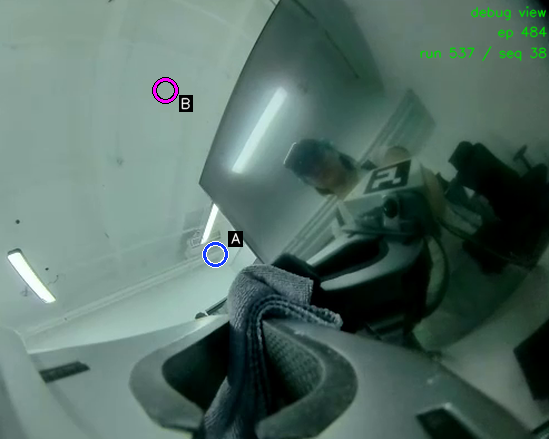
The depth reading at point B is 1.63m.
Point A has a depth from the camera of 4.16m.
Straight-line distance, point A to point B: 3.68m.
